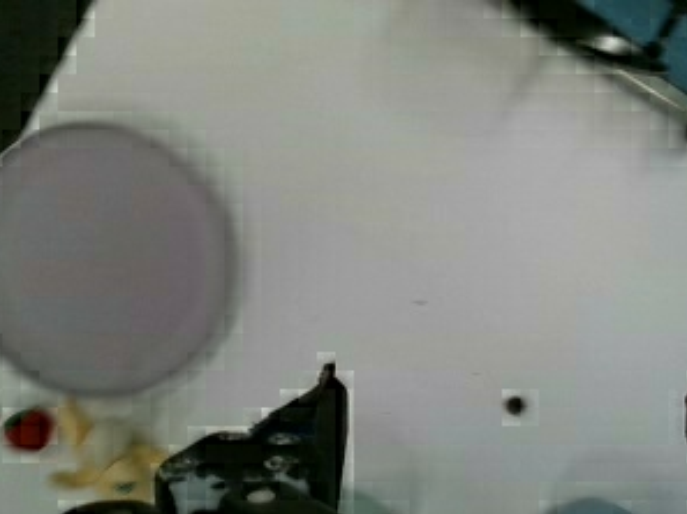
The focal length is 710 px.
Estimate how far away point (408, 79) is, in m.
0.547
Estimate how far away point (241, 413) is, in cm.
52.1
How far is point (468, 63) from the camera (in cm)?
54.9
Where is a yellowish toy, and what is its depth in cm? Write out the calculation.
Location: (119, 459)
Edges: (95, 489), (117, 420)
Size in the image = sqrt((117 - 95)^2 + (489 - 420)^2) = 72 px
True size: about 5.1 cm
Depth = focal length * true size / size in the image = 710 * 5.1 / 72 = 50.3 cm
